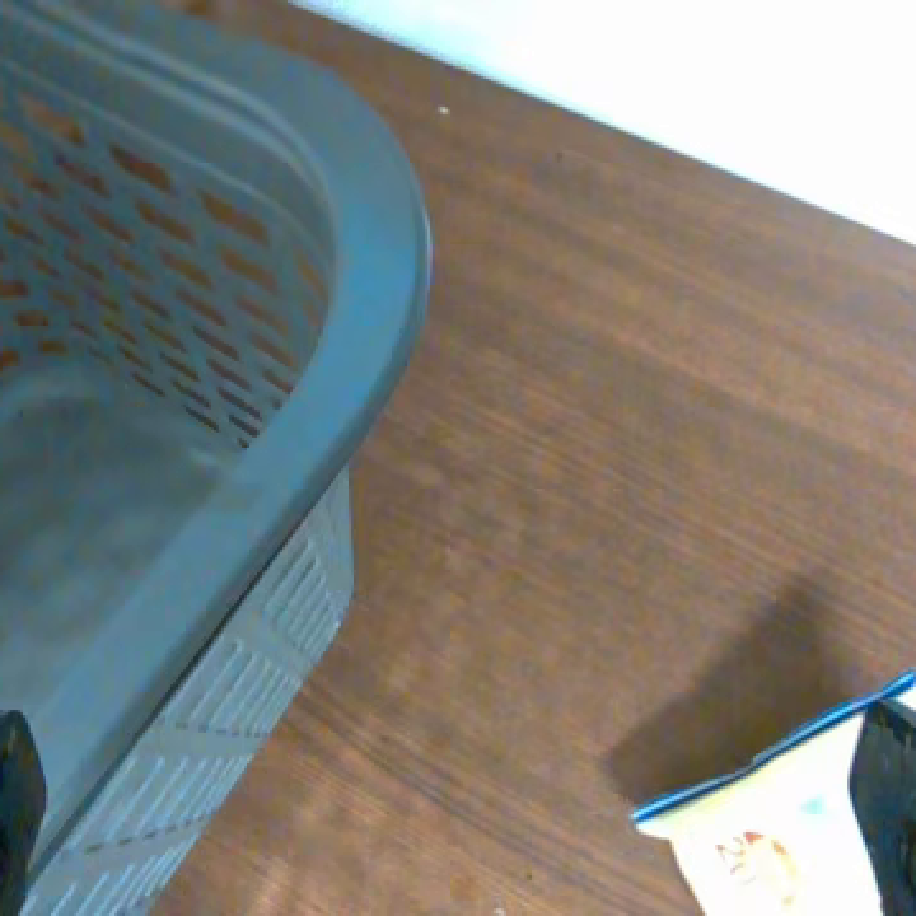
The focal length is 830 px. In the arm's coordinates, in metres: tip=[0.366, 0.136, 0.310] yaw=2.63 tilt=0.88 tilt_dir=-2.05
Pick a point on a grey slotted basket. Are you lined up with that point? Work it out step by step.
Grey slotted basket: pixel (34, 237)
Where the gripper would land if lowered vertically: (472, 809)
Error right in the image ≈ -0.188 m
Error up in the image ≈ 0.223 m
Image right, in the arm's axes = (cos(yaw), sin(yaw)) = (cos(2.63), sin(2.63)) = (-0.872, 0.490)
Image up, in the arm's axes = (-sin(yaw), cos(yaw)) = (-0.490, -0.872)
Move = error right × image right + error up × image up = -0.188 × (-0.872, 0.490) + 0.223 × (-0.490, -0.872) = (0.055, -0.287) m
Target = tip + move = (0.366, 0.136) + (0.055, -0.287) = (0.421, -0.151) m
Distance to move = √(0.055² + (-0.287)²) = 0.292 m
Lined up (within 0.02 m)? 0.292 ≥ 0.02, so no
